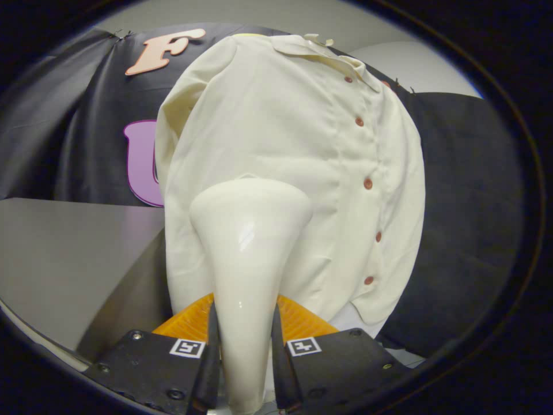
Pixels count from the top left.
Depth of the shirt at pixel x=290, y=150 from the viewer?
18.3 centimetres.
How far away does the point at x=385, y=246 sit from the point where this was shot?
25.2 centimetres.
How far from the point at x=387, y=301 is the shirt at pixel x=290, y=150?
33.1 centimetres.
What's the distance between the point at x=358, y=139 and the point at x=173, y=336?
27.9 centimetres.
